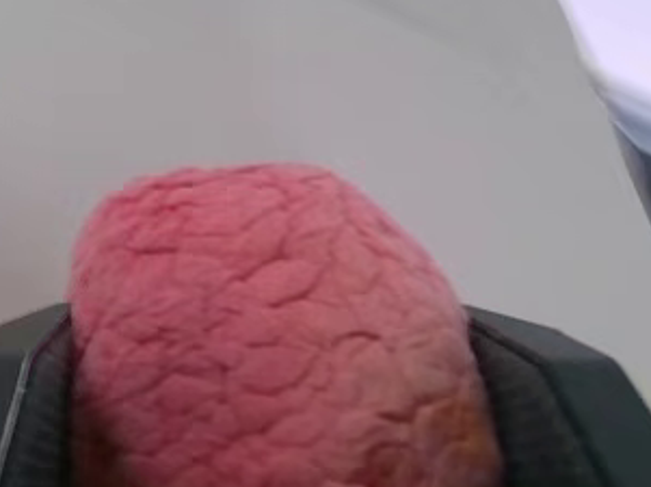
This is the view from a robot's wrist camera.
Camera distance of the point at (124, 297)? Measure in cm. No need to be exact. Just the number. 8
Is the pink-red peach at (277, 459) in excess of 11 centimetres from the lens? nope
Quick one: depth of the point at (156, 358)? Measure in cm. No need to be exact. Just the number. 8
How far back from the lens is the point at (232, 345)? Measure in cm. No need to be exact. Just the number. 8
